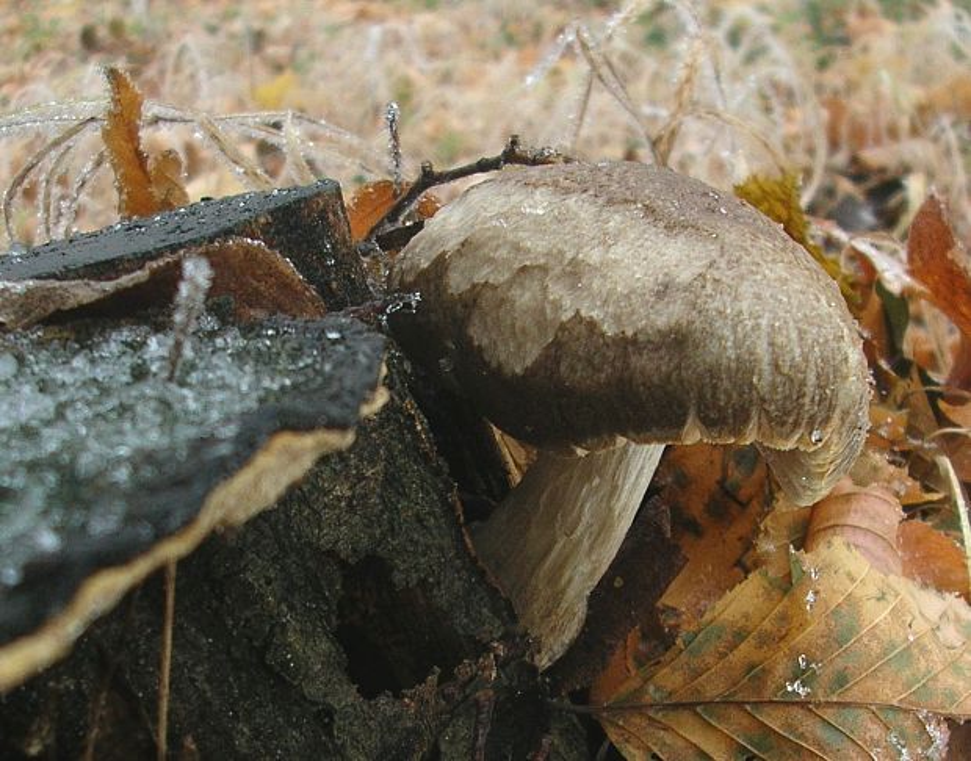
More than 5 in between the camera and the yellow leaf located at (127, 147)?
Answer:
yes
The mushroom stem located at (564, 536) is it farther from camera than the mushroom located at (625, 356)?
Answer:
yes
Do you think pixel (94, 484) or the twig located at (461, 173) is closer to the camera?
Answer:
pixel (94, 484)
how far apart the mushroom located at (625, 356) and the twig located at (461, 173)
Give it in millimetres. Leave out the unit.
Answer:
74
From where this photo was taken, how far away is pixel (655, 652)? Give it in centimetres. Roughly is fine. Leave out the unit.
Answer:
26
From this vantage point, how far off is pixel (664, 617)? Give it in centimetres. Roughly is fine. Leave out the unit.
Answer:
27
